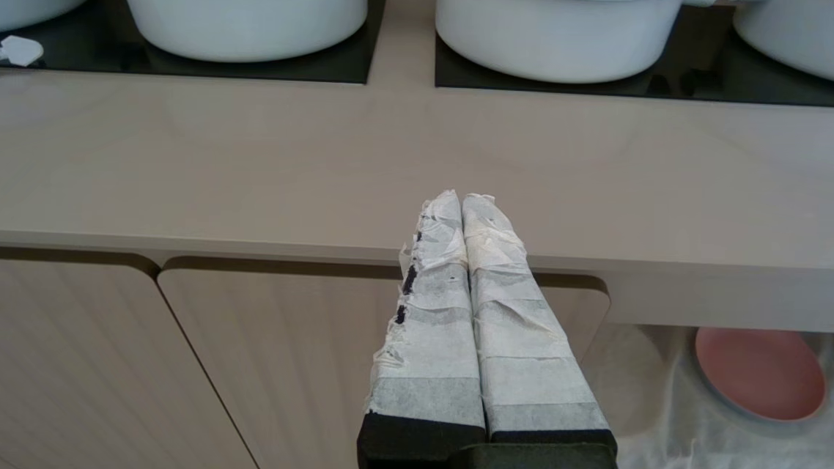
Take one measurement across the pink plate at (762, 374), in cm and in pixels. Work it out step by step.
True size ≈ 19.5 cm
Opposite edges: (702, 372), (825, 377)
Size in the image = sqrt((825 - 702)^2 + (377 - 372)^2) = 123 px
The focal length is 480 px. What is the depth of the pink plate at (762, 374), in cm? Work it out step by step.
Depth = focal length * true size / size in the image = 480 * 19.5 / 123 = 76.1 cm
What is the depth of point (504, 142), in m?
0.46
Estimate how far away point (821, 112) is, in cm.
53.3
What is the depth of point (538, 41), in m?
0.52
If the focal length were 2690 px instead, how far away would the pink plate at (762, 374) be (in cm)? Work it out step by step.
Depth = focal length * true size / size in the image = 2690 * 19.5 / 123 = 426.5 cm
